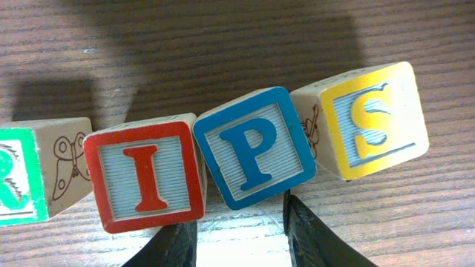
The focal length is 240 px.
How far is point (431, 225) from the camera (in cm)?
11.2
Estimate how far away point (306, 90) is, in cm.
8.4
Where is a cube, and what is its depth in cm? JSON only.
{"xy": [248, 132], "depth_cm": 6.9}
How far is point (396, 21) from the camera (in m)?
0.098
